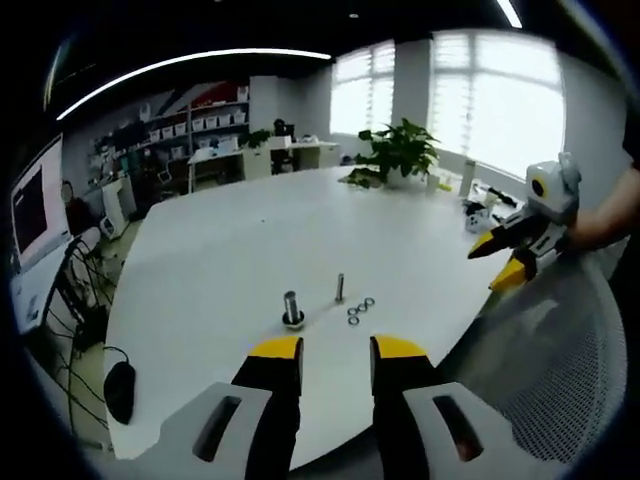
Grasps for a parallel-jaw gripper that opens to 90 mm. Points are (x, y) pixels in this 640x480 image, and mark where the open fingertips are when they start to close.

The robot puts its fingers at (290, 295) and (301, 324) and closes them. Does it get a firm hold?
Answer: Yes

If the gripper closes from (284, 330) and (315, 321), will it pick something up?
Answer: No

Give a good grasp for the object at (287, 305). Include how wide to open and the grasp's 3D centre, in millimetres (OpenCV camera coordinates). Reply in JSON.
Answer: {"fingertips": [[285, 327], [299, 295]], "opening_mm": 65, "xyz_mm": [-60, 98, 299]}

